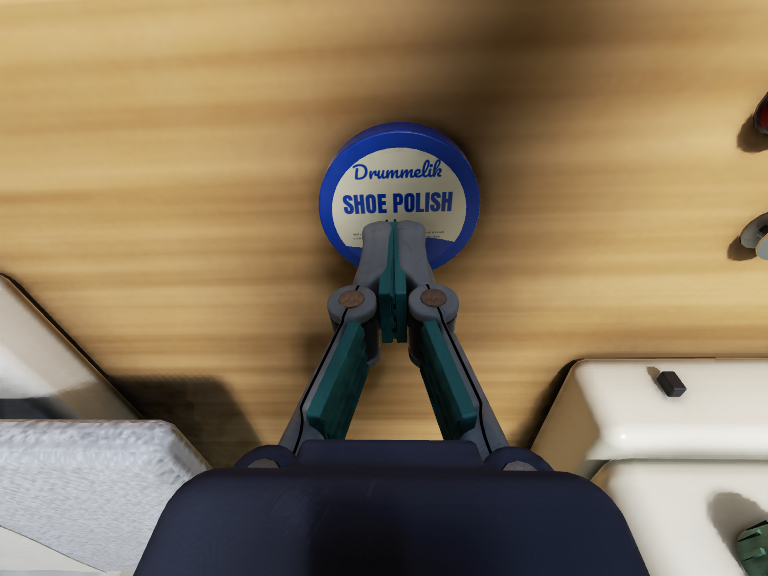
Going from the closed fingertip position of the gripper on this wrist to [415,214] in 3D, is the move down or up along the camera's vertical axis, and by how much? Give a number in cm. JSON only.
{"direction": "up", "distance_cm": 2.6}

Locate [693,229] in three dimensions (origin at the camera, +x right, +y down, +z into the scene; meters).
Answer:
(0.162, -0.031, 0.180)

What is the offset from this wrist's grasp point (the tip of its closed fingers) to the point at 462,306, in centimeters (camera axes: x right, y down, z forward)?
(4.6, 2.1, 8.5)

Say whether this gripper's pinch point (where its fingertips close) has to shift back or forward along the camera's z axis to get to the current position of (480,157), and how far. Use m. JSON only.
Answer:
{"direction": "forward", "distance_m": 0.023}

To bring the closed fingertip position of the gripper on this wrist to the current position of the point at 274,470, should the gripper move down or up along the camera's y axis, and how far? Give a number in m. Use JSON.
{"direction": "down", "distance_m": 0.039}

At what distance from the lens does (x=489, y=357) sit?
0.833ft

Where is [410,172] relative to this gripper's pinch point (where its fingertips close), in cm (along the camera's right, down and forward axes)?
(0.8, -4.2, 1.5)

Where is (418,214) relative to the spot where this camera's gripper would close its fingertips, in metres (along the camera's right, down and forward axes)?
(0.012, -0.026, 0.029)

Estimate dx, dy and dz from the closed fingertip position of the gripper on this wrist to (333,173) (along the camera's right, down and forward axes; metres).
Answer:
(-0.027, -0.042, 0.017)

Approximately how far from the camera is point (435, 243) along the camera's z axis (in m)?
0.175

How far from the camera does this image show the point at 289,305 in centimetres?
22.5

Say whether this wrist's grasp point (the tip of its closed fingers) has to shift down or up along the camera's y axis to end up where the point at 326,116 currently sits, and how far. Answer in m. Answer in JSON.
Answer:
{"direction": "up", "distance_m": 0.066}

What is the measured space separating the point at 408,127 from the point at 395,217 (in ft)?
0.132

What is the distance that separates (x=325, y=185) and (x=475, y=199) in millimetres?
69

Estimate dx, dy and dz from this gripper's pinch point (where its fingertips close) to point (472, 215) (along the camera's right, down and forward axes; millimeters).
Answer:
(38, -26, 28)

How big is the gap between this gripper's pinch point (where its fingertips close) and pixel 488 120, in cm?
7.7

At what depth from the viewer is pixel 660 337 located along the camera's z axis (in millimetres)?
234

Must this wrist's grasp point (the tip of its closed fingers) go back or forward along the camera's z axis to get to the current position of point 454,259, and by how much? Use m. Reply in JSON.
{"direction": "forward", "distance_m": 0.061}

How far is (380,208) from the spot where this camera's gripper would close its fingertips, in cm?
4.0
